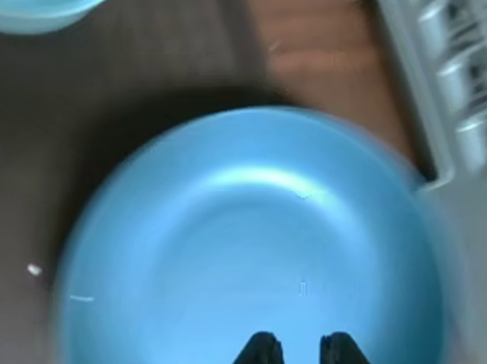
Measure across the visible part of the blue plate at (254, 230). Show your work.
Actual size ~ 20.8 cm
Edge pixels: (59, 286), (442, 286)
Apparent size = 442 - 59 = 383 px
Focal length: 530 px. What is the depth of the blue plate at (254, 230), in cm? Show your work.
Distance from the camera = focal length * actual size / apparent size = 530 * 20.8 / 383 = 28.8 cm
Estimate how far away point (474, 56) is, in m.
0.329
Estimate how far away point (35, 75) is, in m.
0.278
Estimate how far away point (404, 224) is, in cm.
32.1
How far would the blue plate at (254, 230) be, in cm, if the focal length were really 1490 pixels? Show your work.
Distance from the camera = focal length * actual size / apparent size = 1490 * 20.8 / 383 = 80.9 cm
